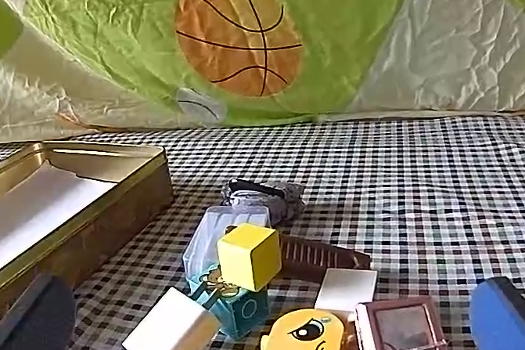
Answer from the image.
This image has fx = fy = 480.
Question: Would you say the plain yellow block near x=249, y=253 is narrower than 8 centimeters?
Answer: Yep

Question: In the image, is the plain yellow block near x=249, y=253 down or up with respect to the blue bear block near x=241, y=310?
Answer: Up

